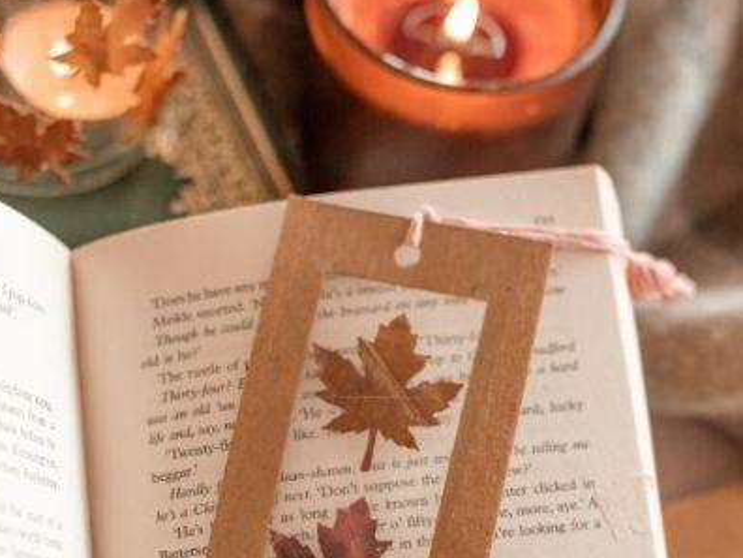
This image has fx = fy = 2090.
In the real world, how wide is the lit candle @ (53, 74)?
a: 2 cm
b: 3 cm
b: 3 cm
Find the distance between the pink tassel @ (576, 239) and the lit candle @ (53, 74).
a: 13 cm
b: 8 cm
a: 13 cm
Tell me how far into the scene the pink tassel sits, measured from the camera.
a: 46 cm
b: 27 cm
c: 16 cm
a: 46 cm
